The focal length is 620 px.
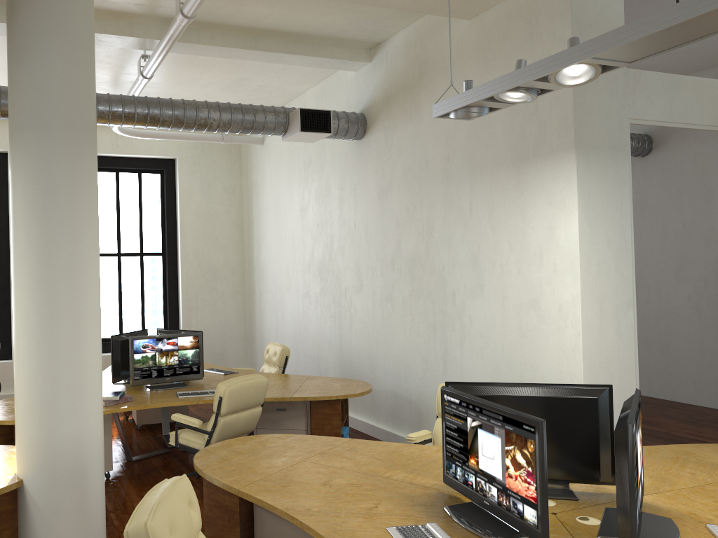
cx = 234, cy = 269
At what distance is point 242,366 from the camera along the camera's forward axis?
36.2ft

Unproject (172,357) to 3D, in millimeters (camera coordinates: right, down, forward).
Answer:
(-659, 933, 6542)

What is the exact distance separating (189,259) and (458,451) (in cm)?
796

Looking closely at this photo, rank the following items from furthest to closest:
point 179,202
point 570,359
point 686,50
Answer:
point 179,202, point 686,50, point 570,359

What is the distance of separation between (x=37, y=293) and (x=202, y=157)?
24.9 ft

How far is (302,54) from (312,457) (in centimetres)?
458

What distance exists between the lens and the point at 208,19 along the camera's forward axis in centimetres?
615

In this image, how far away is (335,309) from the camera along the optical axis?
26.2 ft

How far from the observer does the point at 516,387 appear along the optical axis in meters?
3.26

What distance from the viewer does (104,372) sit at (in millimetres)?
7674

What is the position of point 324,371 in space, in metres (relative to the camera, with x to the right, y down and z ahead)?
(1.20, 1.37, 8.32)

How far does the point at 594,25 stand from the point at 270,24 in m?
2.94

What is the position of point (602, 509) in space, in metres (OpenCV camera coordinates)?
(1.74, 1.14, 2.95)

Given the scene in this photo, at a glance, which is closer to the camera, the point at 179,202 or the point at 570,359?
the point at 570,359

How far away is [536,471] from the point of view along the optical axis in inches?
97.8

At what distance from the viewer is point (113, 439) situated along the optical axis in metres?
7.31

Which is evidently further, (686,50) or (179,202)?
(179,202)

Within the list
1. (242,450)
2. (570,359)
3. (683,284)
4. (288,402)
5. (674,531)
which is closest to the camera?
(674,531)

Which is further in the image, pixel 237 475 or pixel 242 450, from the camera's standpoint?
pixel 242 450

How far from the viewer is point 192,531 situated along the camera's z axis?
2.59 meters

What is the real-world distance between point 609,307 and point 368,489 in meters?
2.66

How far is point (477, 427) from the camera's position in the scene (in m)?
2.90

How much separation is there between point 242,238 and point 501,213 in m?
6.17
